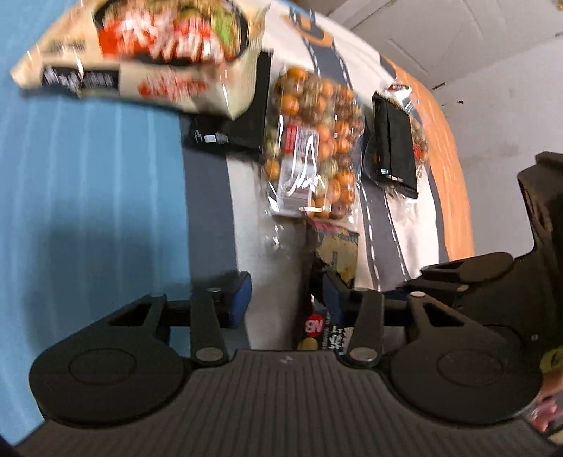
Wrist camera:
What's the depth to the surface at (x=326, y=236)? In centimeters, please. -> 19.5 cm
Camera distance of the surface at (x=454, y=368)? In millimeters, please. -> 46 mm
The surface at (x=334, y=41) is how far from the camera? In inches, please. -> 11.6 in
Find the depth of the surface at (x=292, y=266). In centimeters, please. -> 18.6 cm
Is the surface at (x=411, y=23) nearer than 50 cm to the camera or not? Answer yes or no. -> no
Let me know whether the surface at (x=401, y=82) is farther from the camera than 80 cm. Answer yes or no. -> no
